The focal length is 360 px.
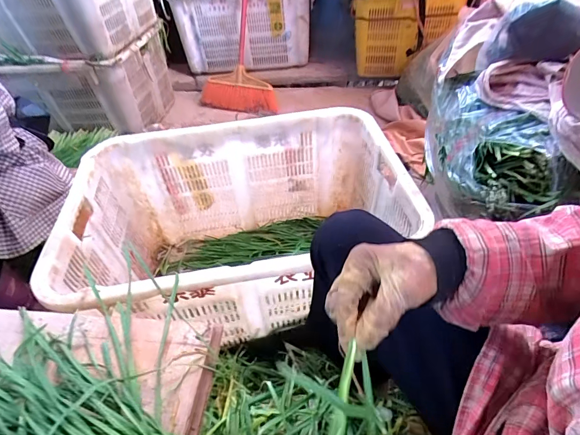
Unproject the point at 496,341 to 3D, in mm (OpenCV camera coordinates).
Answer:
(227, 136, 398)

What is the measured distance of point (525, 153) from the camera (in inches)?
22.60

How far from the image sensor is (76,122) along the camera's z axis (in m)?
1.41

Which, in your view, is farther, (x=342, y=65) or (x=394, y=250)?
(x=342, y=65)

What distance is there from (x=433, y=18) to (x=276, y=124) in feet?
3.04

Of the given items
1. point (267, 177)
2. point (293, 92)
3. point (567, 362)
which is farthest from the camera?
point (293, 92)

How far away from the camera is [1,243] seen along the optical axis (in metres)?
0.75

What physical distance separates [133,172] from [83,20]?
61.7 centimetres

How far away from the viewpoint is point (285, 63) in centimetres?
170.1

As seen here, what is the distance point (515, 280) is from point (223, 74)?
161.4cm

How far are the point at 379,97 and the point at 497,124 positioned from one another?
0.96 m

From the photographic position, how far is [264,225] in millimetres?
1080

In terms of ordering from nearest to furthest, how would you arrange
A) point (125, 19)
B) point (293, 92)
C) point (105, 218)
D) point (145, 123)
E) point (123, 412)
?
point (123, 412), point (105, 218), point (125, 19), point (145, 123), point (293, 92)

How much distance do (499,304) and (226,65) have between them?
167.9 cm

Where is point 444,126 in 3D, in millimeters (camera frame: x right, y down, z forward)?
(311, -183, 730)

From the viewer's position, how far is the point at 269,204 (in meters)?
1.05

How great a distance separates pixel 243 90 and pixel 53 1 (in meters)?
0.71

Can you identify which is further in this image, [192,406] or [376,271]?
[192,406]

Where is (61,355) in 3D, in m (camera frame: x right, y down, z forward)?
(-0.277, 0.167, 0.439)

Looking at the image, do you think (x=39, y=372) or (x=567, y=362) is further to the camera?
(x=39, y=372)

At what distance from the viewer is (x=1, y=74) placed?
1.28 meters

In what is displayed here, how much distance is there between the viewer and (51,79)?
1.27 meters

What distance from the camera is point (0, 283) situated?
2.703 feet
